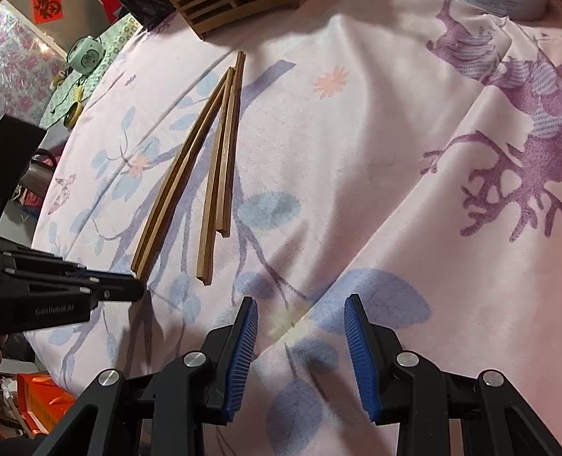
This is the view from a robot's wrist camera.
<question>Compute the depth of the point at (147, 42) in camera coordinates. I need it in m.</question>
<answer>0.420 m</answer>
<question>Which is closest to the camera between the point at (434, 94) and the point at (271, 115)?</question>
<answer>The point at (434, 94)</answer>
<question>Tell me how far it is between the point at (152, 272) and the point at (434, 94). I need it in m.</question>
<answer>0.250 m</answer>
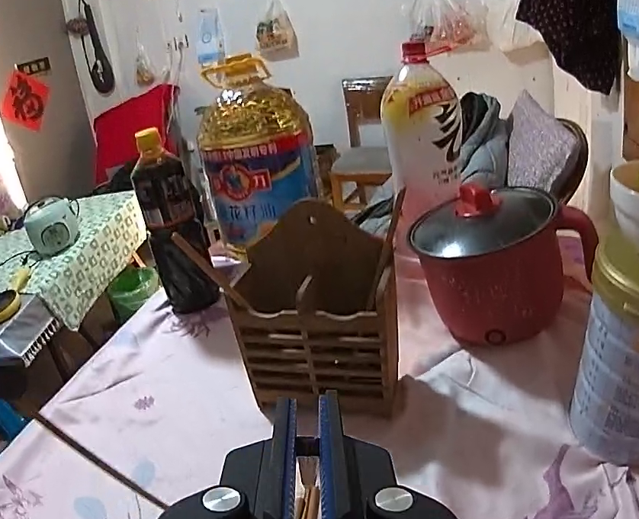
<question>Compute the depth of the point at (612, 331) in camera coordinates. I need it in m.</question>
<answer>0.299 m</answer>
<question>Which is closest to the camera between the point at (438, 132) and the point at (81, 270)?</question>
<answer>The point at (438, 132)</answer>
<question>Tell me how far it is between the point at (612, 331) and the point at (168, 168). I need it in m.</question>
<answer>0.538 m</answer>
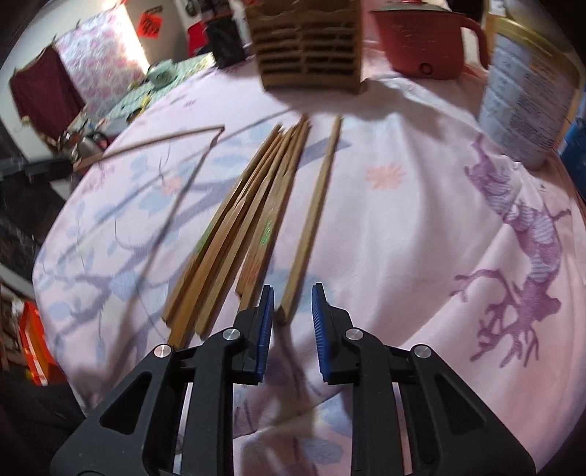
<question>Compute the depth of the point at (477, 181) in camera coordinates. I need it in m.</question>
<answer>0.155 m</answer>
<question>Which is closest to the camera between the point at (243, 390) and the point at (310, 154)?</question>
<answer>The point at (243, 390)</answer>
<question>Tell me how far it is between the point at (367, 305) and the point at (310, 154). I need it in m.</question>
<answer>0.137 m</answer>
